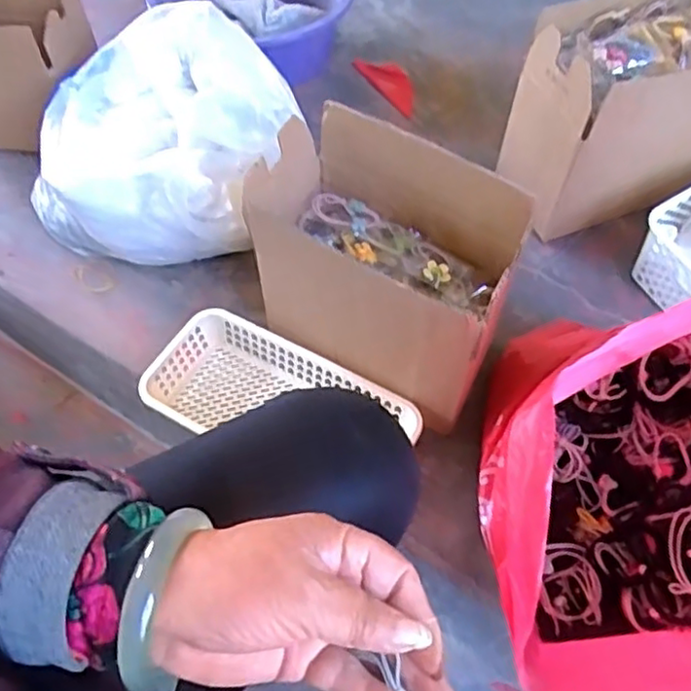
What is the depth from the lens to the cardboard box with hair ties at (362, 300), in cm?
63.9
